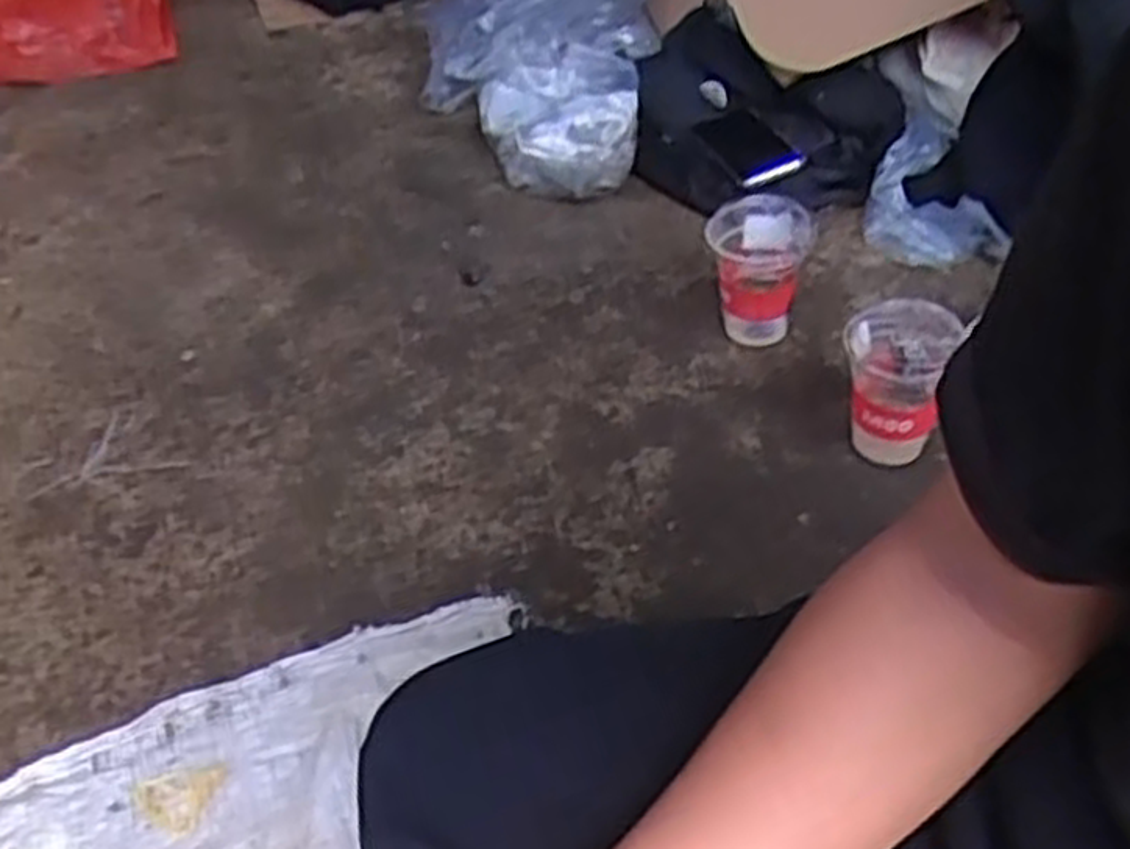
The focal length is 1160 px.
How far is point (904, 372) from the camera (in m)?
0.893
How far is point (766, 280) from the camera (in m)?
0.996
